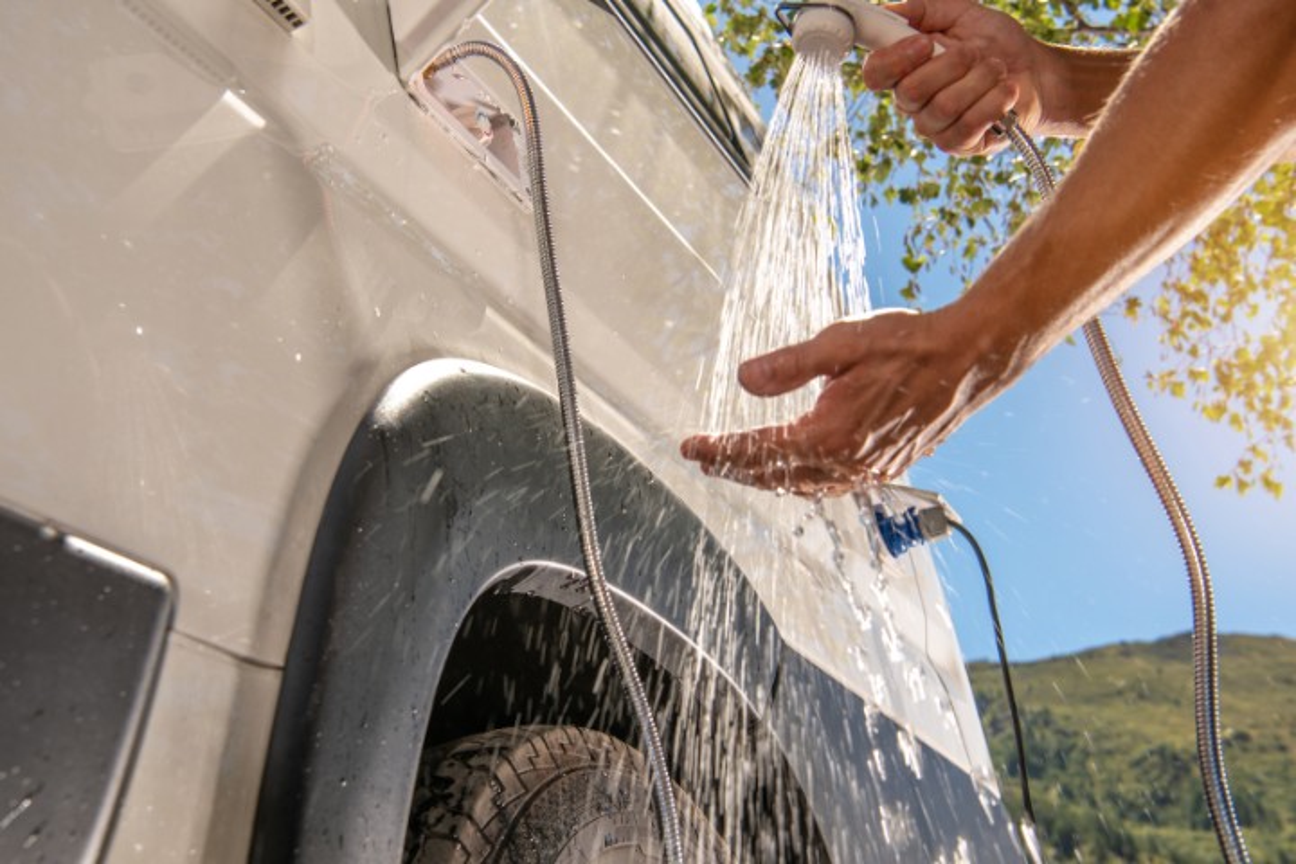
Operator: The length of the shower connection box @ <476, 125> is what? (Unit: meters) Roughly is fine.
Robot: About 0.17 meters.
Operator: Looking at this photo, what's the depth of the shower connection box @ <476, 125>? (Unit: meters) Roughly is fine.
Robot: About 1.41 meters.
